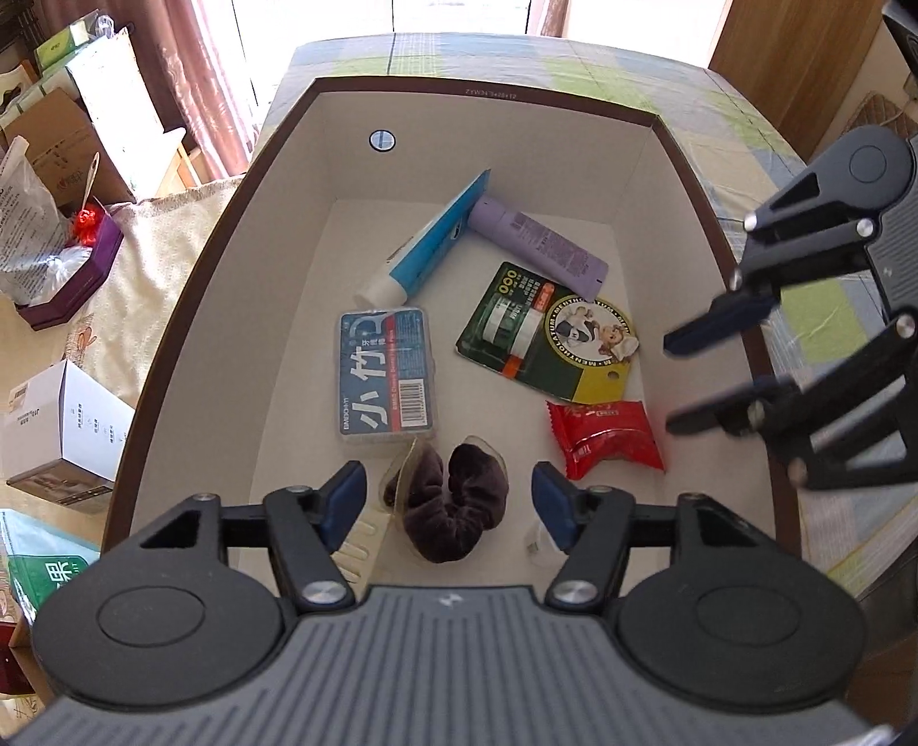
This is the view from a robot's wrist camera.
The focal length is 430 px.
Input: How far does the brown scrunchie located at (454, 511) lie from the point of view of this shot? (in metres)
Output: 0.202 m
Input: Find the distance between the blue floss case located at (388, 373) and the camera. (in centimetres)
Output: 23.1 cm
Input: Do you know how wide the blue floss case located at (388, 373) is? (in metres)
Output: 0.052 m
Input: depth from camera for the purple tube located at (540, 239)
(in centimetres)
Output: 29.8 cm
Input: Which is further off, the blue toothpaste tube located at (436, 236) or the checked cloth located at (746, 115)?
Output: the checked cloth
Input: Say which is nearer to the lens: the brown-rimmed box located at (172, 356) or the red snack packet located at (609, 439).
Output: the brown-rimmed box
